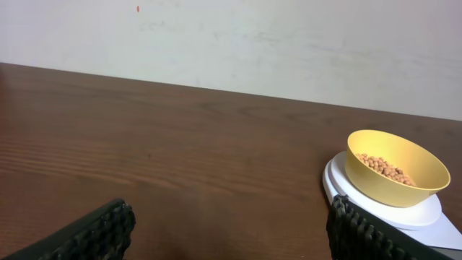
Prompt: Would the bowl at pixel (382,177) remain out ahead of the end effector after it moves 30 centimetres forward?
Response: No.

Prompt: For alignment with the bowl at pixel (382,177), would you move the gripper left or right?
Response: Right.

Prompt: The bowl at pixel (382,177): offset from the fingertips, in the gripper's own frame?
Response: Right: 16.9 centimetres, down: 9.0 centimetres, forward: 14.2 centimetres.

